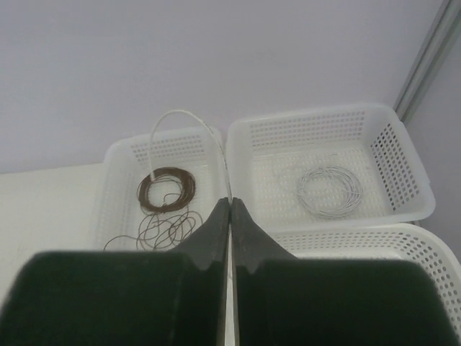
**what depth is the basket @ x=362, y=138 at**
65.3 centimeters from the camera.

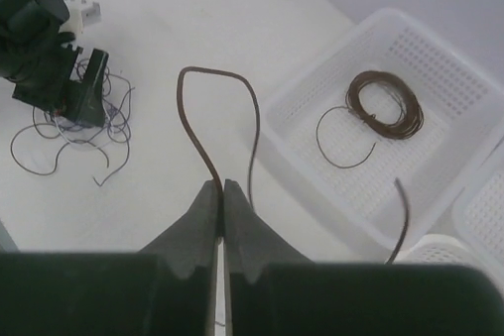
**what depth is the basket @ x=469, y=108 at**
63.7 centimeters from the camera.

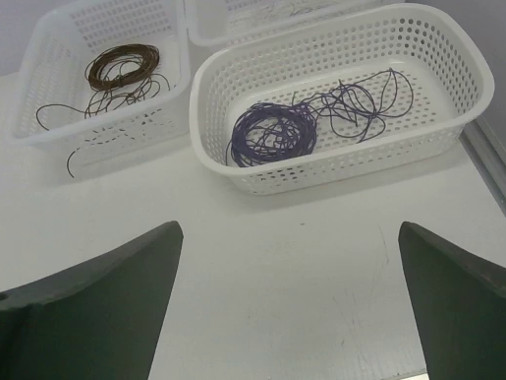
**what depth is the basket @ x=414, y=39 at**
55.6 centimeters from the camera.

